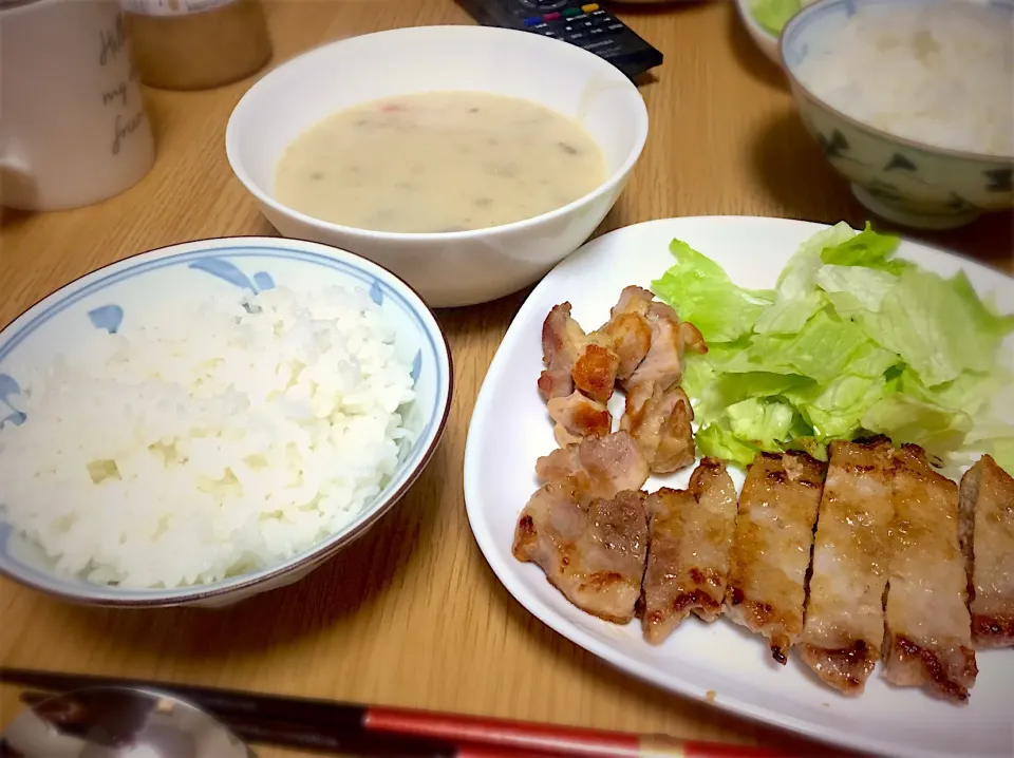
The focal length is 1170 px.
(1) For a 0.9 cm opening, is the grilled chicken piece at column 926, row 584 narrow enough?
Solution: no
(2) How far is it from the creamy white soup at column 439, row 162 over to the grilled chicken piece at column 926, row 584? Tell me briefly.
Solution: The distance is about 23.0 cm.
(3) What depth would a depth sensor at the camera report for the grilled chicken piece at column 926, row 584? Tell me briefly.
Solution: I'd say 34.0 cm.
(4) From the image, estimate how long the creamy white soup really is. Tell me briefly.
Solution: Best guess, 12.2 cm.
